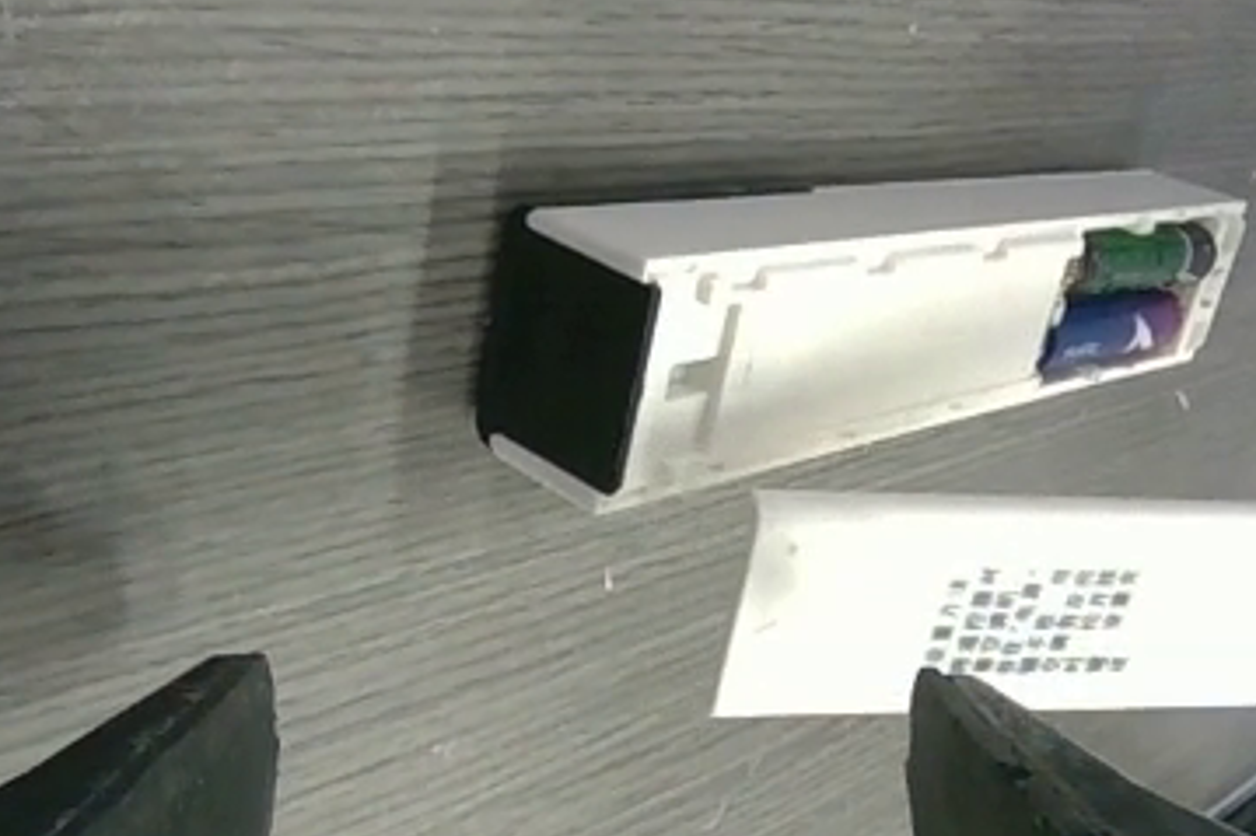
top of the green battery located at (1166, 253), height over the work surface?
0.9 inches

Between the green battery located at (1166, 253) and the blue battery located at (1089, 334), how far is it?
0.9 inches

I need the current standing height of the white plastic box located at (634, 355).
1.0 inches

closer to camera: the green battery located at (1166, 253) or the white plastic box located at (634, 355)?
The white plastic box

